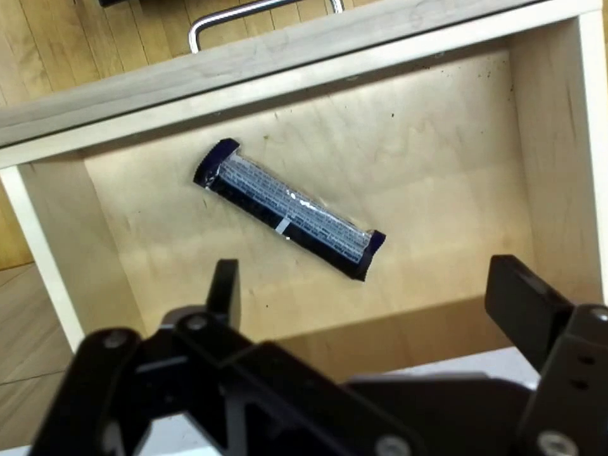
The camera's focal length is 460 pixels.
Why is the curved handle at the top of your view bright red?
It isn't red; it's silver.
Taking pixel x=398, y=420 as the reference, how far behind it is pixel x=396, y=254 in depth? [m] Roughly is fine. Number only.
0.31
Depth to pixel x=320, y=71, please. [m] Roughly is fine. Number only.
0.26
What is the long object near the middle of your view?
It looks like a snack bar in a dark wrapper.
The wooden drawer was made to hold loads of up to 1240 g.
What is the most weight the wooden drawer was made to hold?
The wooden drawer was made to hold up to 1240 g.
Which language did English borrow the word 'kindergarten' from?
German
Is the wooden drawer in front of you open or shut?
It's open.
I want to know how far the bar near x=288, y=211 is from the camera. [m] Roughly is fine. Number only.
0.36
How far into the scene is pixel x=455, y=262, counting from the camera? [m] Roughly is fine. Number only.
0.40
